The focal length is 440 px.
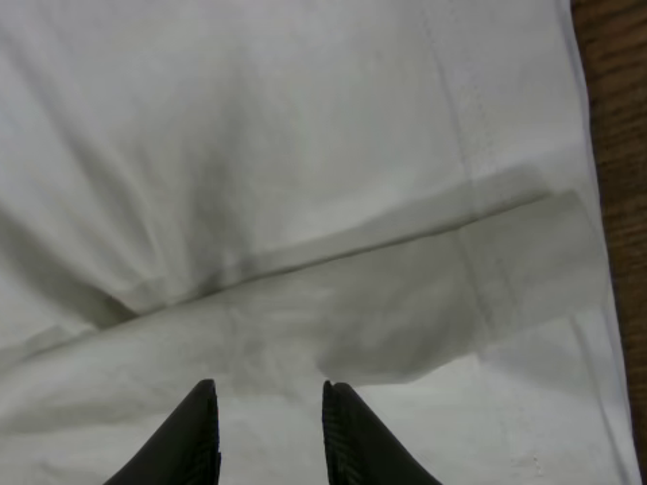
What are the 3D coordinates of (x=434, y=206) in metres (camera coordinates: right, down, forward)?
(0.029, -0.009, 0.118)

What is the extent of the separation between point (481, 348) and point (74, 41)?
0.15 m

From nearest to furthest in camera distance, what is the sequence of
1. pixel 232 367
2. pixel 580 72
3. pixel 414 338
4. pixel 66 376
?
pixel 580 72 → pixel 414 338 → pixel 232 367 → pixel 66 376

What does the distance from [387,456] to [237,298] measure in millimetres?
86

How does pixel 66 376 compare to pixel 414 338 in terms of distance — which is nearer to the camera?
pixel 414 338

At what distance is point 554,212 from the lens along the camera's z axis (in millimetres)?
109

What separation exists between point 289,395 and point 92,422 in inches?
3.83

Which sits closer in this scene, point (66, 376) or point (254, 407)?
point (254, 407)

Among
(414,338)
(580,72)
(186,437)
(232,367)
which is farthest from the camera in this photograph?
(232,367)

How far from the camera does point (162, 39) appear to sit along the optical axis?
0.12 metres

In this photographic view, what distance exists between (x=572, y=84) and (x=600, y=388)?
0.08m

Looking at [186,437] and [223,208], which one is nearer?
[186,437]

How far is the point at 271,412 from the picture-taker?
0.500ft

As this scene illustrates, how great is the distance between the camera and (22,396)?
18.9 cm

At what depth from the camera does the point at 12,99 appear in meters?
0.14

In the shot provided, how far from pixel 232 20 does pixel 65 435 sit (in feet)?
0.62

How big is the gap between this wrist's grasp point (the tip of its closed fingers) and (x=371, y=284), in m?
0.04

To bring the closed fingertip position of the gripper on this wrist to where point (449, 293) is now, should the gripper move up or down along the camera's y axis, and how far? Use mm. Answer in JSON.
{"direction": "up", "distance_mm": 21}

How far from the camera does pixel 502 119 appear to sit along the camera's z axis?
0.11 m

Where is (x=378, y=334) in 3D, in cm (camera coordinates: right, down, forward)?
(1.6, 2.7, 13.0)

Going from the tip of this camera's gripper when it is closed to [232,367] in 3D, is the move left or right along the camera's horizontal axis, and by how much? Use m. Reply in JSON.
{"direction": "left", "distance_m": 0.022}

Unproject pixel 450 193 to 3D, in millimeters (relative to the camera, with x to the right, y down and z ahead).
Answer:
(32, -13, 115)

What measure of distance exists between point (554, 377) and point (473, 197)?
2.09 inches

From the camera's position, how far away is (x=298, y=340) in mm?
139

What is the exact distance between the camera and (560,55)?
10.0 centimetres

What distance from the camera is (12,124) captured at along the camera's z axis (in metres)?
0.15

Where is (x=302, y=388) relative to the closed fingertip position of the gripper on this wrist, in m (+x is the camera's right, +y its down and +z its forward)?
(0.002, 0.014, 0.051)
